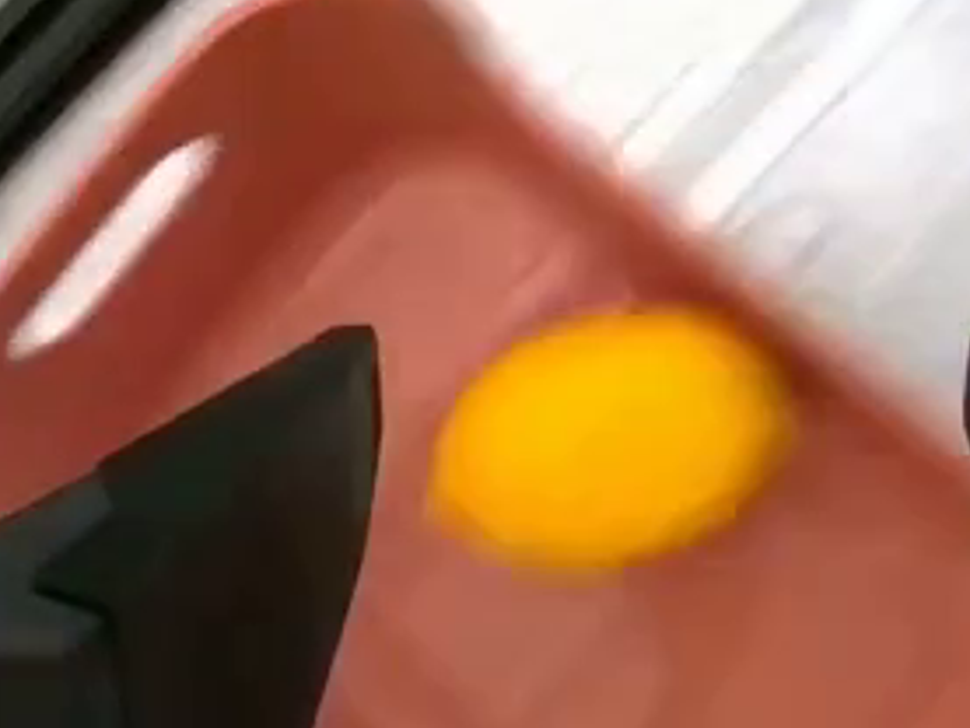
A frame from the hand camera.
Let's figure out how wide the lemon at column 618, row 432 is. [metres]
about 0.043 m
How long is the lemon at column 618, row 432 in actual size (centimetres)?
about 6.6 cm
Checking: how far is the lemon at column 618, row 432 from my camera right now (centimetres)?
about 19.7 cm
